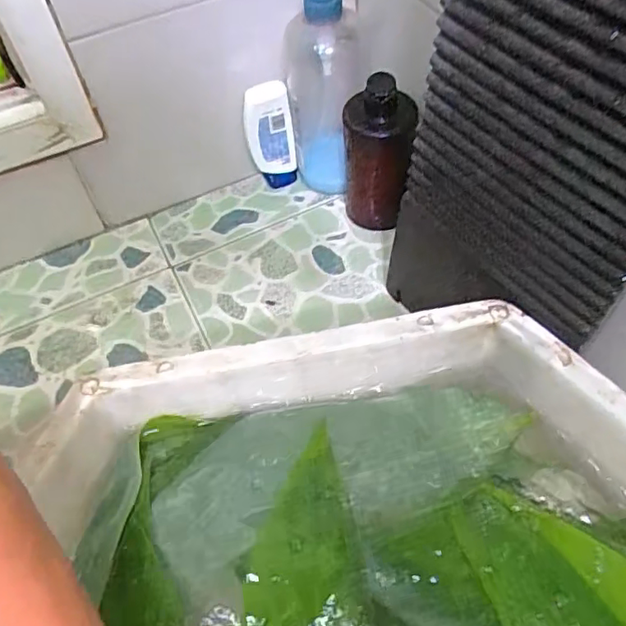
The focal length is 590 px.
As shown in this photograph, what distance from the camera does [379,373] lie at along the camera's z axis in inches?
18.28

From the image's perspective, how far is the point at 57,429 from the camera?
16.27 inches

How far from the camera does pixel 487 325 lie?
17.51 inches

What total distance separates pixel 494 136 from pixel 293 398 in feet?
0.789

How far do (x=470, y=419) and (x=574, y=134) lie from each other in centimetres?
21.7

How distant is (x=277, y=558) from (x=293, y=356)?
139mm

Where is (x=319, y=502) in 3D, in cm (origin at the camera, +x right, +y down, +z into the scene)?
(0.4, 13.5, 42.3)

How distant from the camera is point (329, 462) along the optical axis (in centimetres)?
44.6

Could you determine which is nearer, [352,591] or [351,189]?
[352,591]

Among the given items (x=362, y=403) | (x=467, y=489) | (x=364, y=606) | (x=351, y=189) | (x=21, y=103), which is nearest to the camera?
(x=364, y=606)

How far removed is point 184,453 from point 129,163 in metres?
0.338

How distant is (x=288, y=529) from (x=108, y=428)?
0.152 metres

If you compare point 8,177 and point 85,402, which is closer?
point 85,402

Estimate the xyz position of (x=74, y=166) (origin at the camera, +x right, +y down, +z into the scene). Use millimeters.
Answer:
(-247, -152, 615)

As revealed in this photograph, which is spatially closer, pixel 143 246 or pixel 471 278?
pixel 471 278

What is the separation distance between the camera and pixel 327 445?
0.453 meters

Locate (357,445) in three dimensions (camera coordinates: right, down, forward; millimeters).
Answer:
(34, 101, 451)

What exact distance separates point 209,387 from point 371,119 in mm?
302

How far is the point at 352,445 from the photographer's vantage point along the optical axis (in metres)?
0.451

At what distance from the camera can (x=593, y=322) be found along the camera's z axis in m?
0.402

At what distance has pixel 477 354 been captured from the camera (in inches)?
18.37

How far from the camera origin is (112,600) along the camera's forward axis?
0.390 metres

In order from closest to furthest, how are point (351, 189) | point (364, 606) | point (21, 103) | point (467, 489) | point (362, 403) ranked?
1. point (364, 606)
2. point (467, 489)
3. point (362, 403)
4. point (21, 103)
5. point (351, 189)
